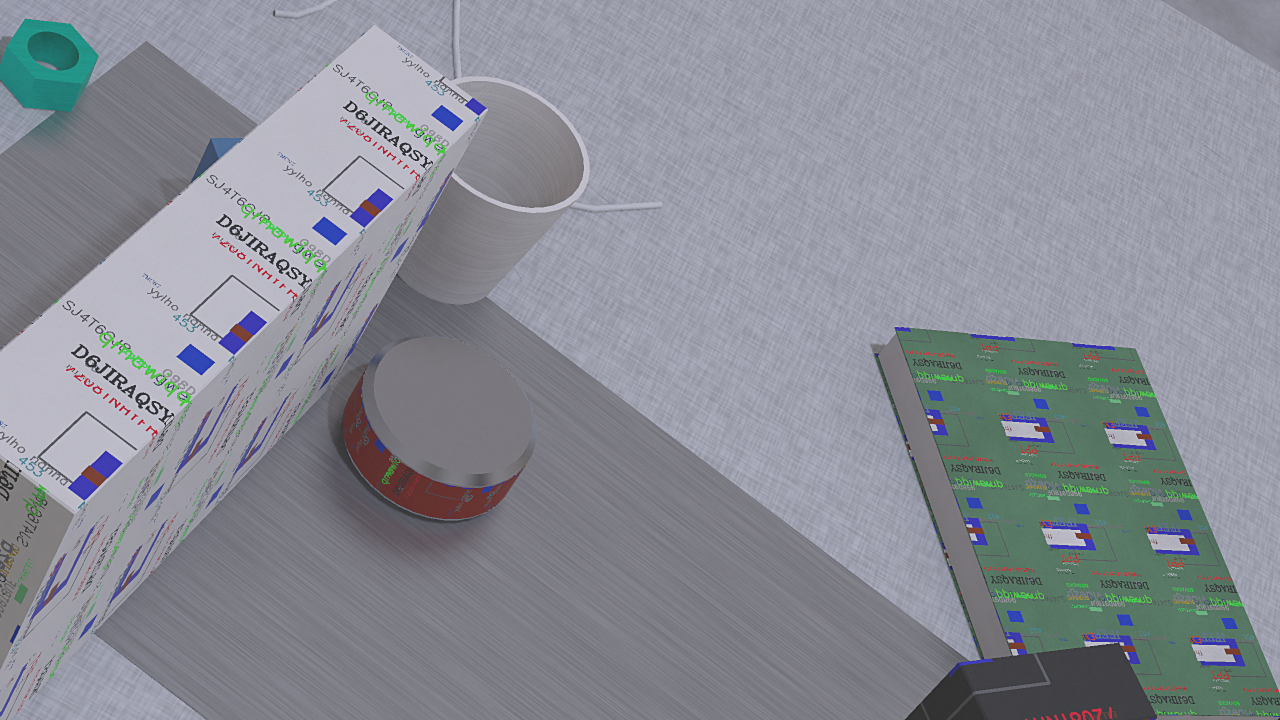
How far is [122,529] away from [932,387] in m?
0.51

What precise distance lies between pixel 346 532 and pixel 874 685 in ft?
0.87

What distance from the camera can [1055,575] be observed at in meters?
1.34

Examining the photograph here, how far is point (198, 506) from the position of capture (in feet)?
3.73

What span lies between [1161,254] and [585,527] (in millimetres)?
481

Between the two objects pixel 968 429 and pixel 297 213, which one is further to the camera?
pixel 968 429

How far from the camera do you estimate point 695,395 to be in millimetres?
1349

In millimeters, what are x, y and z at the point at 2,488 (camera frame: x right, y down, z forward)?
(-217, 44, 920)

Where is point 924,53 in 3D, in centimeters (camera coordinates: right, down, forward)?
(16.9, -18.2, 160.7)

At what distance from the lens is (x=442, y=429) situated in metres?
1.22

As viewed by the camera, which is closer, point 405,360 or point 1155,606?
point 405,360

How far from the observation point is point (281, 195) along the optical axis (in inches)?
41.00

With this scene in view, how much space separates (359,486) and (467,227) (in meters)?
0.13

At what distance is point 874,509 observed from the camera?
1352 mm

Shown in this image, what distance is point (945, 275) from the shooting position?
148.8cm

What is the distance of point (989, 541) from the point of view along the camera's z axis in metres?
1.34

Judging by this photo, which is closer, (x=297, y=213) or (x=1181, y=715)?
(x=297, y=213)
